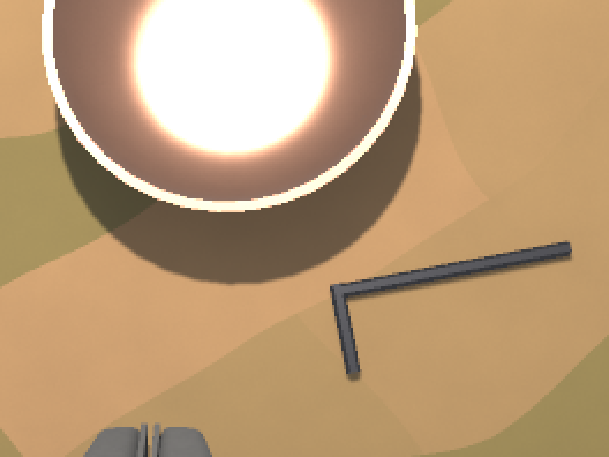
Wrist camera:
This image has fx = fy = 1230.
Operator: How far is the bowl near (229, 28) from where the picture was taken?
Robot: 16.4 inches
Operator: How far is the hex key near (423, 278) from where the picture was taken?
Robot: 15.9 inches
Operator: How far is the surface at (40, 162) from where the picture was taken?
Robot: 16.2 inches
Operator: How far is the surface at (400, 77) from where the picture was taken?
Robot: 15.3 inches
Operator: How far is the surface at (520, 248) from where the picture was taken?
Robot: 16.2 inches
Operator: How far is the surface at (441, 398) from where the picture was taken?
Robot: 15.8 inches
